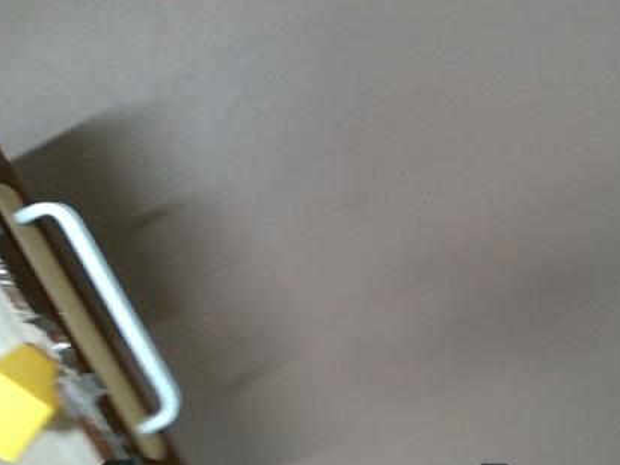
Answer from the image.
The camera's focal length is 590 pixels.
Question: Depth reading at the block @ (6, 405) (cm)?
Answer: 37.6 cm.

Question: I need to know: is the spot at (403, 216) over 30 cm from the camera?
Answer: Yes.

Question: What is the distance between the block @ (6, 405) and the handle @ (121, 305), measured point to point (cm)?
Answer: 9.4 cm.

